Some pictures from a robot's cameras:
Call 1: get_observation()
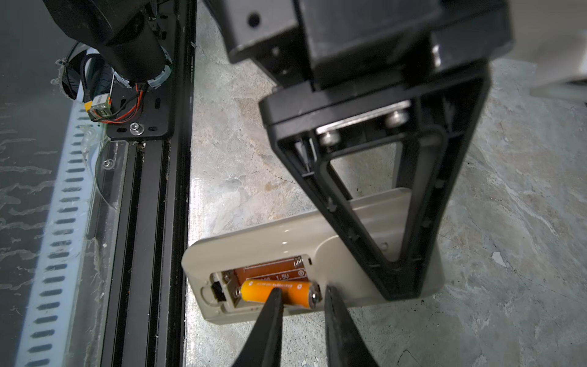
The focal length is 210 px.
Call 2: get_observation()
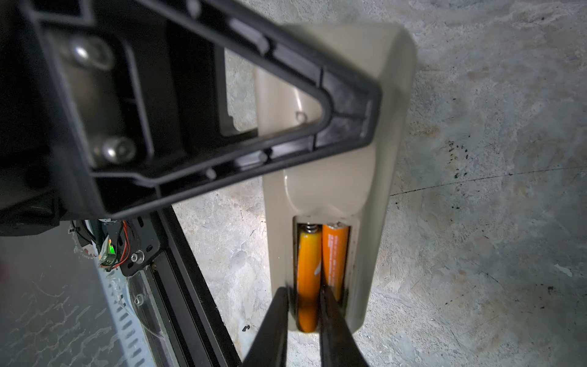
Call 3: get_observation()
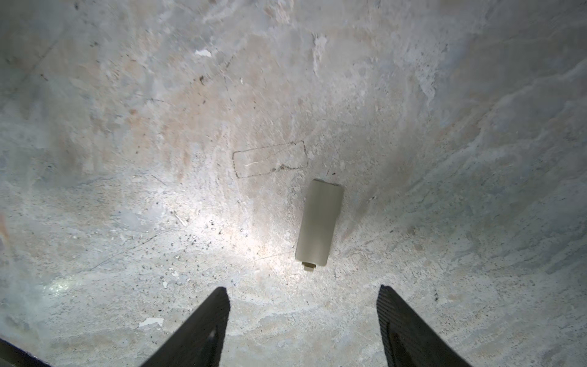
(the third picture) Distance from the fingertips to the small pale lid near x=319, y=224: 6.1 centimetres.
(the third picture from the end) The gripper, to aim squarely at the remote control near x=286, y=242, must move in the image up.
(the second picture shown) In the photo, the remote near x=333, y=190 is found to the right of the gripper.
